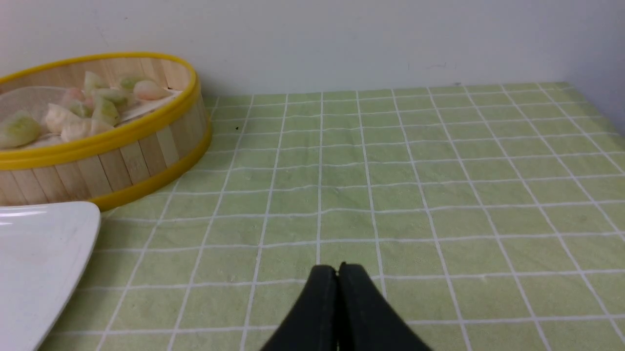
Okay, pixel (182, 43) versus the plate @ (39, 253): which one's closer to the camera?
the plate @ (39, 253)
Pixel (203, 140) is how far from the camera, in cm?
49.7 centimeters
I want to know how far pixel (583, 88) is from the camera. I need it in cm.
60.9 centimeters
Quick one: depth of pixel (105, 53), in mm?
607 millimeters
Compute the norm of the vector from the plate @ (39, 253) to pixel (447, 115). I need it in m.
0.447 meters
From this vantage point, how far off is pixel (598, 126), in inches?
19.6 inches
